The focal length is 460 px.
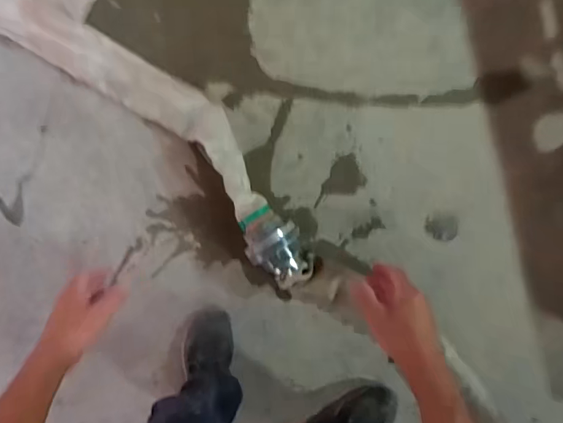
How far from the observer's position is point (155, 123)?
0.899 metres

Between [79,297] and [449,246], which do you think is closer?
[79,297]

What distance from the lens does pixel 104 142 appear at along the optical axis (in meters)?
0.918

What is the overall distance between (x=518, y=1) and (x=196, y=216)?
0.710 metres

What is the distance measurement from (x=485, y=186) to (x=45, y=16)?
900 millimetres

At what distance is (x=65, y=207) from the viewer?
93.8cm

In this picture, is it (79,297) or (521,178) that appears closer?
(79,297)

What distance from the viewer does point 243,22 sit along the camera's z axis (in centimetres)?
87.7

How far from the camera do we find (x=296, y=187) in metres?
0.913

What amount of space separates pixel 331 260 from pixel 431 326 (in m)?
0.410

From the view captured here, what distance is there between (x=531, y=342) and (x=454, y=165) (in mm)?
379

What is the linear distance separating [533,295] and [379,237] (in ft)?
1.102

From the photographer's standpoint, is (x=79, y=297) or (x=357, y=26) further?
(x=357, y=26)

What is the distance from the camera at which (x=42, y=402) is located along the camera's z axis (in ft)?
1.444

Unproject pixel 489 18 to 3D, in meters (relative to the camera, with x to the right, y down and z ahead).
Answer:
(0.376, -0.349, 0.849)

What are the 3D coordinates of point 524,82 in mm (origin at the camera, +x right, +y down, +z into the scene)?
(442, -236, 858)

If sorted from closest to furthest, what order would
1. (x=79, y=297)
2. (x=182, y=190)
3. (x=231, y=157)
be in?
(x=79, y=297), (x=231, y=157), (x=182, y=190)

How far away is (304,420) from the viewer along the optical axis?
0.930 m

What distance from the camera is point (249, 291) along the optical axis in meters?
0.932

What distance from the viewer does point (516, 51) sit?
2.796 feet

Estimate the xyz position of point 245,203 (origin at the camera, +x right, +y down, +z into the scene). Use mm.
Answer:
(-67, -14, 836)

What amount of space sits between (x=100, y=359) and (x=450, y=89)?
910 millimetres

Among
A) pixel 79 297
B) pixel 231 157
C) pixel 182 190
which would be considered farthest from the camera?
pixel 182 190
